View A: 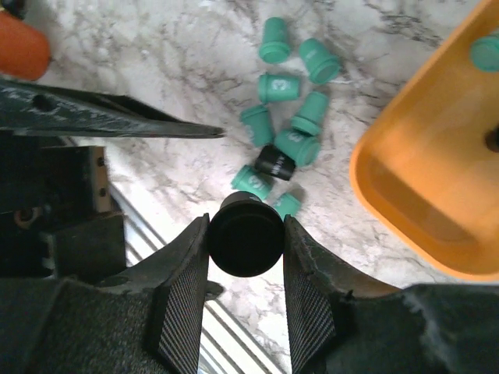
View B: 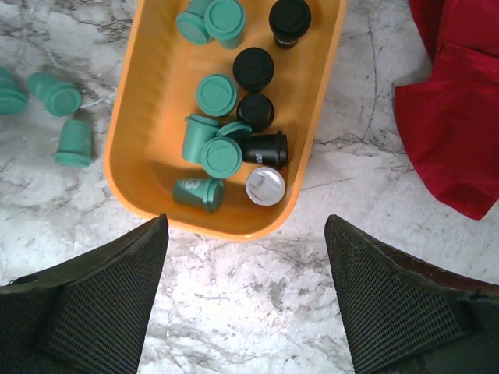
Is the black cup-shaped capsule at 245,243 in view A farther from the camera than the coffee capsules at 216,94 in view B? no
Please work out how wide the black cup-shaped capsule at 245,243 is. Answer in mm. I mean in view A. ~35 mm
